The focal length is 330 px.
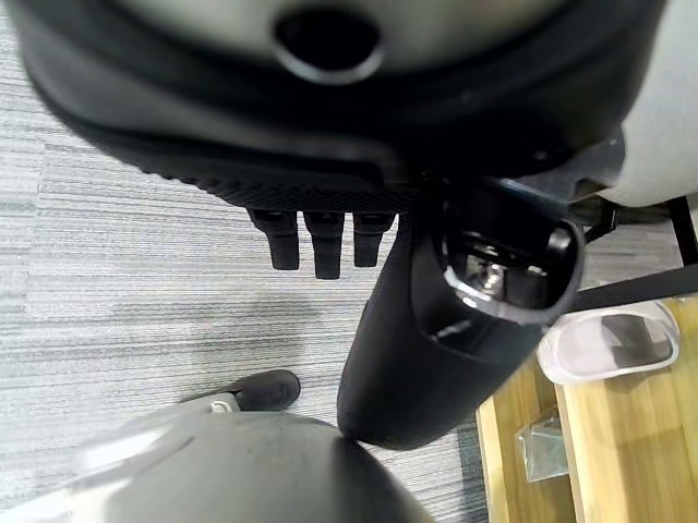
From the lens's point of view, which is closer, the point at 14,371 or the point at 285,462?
the point at 285,462

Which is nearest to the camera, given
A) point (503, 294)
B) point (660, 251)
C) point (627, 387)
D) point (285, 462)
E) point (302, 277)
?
point (503, 294)

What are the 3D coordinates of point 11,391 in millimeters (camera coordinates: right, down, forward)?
(-473, 158, 432)

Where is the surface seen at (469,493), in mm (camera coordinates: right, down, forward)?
(193, 400, 601)

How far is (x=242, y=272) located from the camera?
54.1cm

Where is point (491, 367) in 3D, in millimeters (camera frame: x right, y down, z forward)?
(23, 17, 61)

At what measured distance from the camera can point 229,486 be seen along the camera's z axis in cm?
8.0

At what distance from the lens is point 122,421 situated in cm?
46.7

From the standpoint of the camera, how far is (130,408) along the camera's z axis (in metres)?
0.470

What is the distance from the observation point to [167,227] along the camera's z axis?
1.702 ft

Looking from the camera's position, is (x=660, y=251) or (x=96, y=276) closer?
(x=96, y=276)

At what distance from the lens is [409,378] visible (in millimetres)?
67

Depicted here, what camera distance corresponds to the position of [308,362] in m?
0.551

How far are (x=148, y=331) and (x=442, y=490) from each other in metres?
0.556

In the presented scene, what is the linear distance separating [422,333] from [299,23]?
5.0cm

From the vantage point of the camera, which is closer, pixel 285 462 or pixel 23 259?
pixel 285 462

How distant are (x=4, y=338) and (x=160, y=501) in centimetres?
56.7

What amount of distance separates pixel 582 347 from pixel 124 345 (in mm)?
609

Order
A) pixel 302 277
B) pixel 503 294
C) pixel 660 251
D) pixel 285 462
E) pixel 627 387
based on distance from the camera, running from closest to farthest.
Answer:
1. pixel 503 294
2. pixel 285 462
3. pixel 627 387
4. pixel 302 277
5. pixel 660 251

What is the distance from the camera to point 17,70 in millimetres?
496

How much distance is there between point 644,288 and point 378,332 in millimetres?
343

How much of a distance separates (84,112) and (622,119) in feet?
0.285

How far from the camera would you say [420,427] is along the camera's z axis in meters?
0.076
